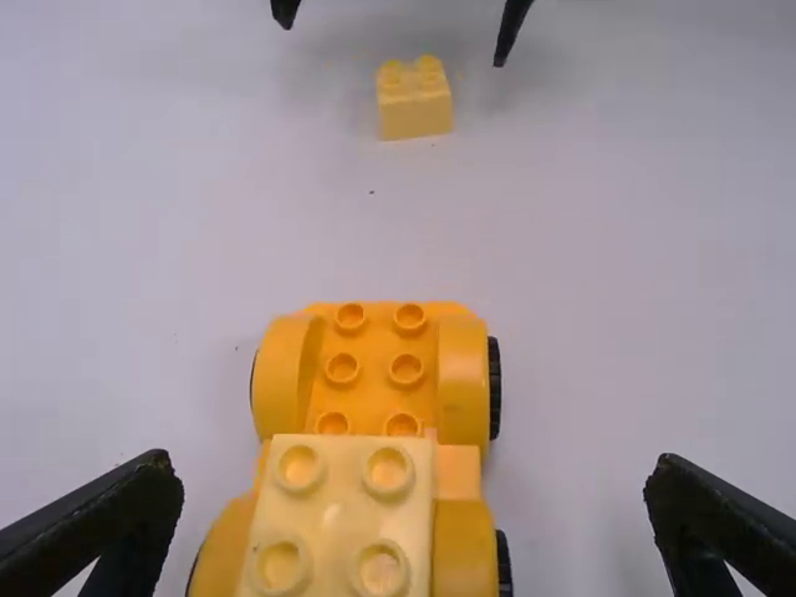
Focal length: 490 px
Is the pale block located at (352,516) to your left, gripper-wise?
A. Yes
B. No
A.
